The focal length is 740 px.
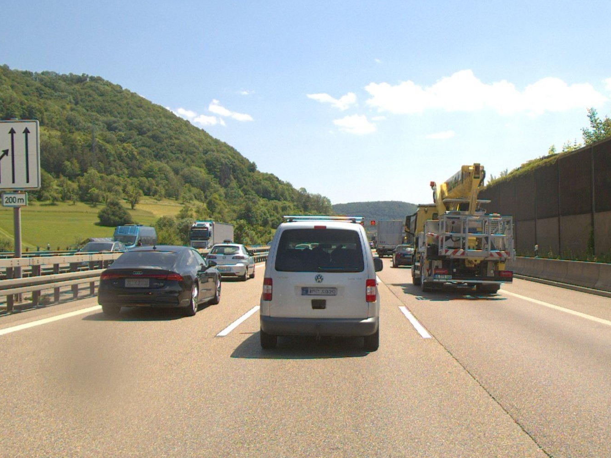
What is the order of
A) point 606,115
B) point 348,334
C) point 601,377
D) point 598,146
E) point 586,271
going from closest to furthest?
1. point 601,377
2. point 348,334
3. point 586,271
4. point 598,146
5. point 606,115

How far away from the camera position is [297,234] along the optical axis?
39.4ft

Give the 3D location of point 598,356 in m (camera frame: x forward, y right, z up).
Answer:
(9.92, 4.04, -1.67)

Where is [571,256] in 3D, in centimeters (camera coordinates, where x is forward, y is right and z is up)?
(3246, 1193, -119)

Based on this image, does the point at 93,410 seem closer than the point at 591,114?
Yes

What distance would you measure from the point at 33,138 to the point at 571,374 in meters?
14.3

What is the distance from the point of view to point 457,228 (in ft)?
73.4

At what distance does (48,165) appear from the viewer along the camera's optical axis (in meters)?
18.5

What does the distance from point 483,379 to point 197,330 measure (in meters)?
6.19

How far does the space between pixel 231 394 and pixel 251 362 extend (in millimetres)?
2077

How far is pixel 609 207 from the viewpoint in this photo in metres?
28.6

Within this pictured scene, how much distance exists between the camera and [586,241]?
31039 millimetres

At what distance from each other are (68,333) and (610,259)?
2183 cm

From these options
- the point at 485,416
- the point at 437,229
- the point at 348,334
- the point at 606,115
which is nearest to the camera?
the point at 485,416

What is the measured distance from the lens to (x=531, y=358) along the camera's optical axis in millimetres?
9794

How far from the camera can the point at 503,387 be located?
776 cm

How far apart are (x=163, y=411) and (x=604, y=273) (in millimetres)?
20305

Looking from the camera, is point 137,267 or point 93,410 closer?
point 93,410

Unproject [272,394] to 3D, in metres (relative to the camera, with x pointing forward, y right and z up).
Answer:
(7.50, -0.33, -1.60)

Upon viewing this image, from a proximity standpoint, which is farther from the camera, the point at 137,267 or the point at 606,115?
the point at 606,115

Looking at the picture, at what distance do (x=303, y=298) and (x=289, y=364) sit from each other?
0.91 meters

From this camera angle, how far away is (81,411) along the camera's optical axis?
6857 mm

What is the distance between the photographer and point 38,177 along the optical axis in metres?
18.3
